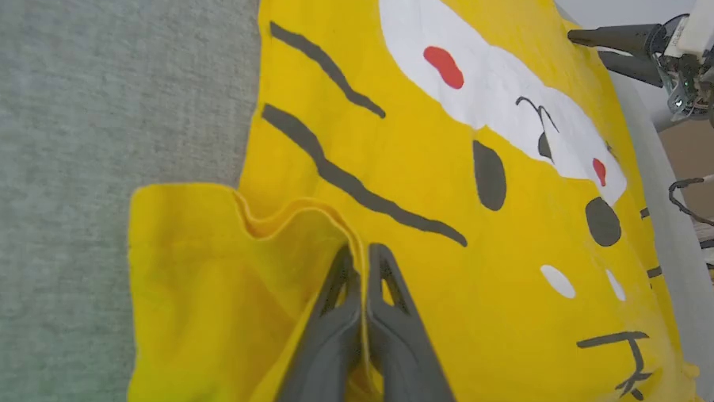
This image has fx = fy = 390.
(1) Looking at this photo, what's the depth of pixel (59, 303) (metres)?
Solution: roughly 0.089 m
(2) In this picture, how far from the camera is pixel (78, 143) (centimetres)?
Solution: roughly 9.7 cm
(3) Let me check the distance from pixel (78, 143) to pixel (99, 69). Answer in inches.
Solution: roughly 0.9 in
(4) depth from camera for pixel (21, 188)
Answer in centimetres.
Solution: roughly 8.9 cm
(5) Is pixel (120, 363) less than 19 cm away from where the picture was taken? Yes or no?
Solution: yes
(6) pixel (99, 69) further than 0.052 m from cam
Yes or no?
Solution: yes
